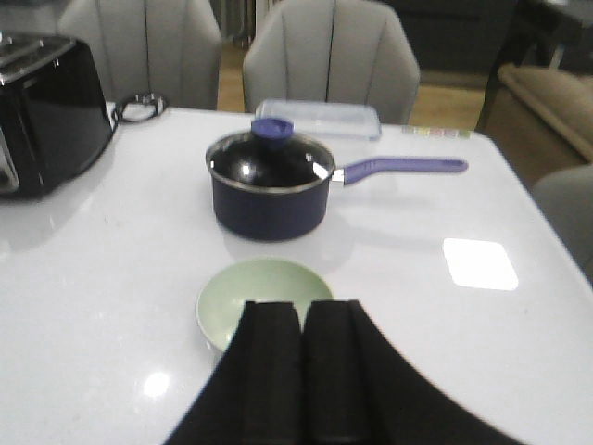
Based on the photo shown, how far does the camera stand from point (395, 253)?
2.002ft

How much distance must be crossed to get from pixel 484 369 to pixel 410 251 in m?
0.184

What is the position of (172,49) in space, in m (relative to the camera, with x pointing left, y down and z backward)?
(0.403, -0.541, -1.534)

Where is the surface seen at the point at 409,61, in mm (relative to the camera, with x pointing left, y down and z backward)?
(-316, -411, -1256)

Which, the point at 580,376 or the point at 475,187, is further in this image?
the point at 475,187

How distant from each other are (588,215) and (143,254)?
64.7 centimetres

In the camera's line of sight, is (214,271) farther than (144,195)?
No

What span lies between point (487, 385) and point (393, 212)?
292 mm

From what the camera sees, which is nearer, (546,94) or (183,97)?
(546,94)

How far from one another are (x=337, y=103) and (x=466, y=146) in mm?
581

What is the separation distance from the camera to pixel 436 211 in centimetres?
69.7

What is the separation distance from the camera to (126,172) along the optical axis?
727 millimetres

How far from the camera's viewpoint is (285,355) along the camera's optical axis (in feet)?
0.296

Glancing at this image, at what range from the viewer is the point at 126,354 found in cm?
45.6

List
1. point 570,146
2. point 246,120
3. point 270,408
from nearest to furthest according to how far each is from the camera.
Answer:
1. point 270,408
2. point 246,120
3. point 570,146

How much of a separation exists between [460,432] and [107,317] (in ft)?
1.591

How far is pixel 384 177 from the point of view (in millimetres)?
773

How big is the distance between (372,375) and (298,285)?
0.419 metres

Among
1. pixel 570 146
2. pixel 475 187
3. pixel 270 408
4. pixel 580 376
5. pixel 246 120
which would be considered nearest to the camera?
pixel 270 408

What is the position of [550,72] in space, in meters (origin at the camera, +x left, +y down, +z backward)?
(-0.853, -0.461, -1.527)

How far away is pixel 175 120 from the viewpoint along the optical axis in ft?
2.944

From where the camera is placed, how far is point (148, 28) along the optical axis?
1524mm

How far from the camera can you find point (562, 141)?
1301 millimetres
